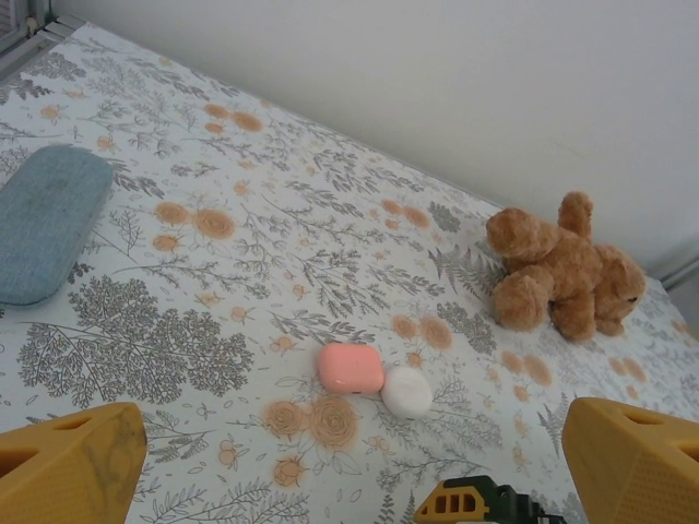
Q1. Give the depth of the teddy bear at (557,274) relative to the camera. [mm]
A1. 570 mm

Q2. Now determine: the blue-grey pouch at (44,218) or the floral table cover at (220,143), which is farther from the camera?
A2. the floral table cover

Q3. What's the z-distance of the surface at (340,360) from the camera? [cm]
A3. 36.8 cm

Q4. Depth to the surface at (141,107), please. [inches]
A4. 19.4 in

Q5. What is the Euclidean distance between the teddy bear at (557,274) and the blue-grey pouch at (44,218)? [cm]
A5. 56.7 cm

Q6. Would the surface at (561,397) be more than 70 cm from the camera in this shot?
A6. no

